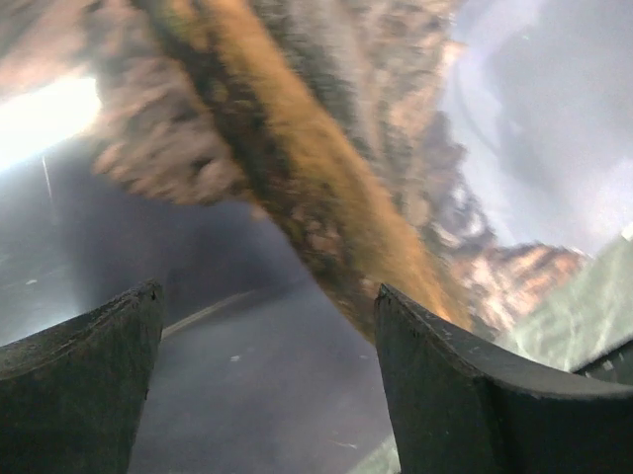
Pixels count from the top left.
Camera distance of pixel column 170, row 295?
15.9 centimeters
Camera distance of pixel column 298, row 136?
15.7 centimeters
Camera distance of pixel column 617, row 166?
21.9 centimeters
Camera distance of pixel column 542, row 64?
18.6 centimeters
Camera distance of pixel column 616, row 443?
4.7 centimeters
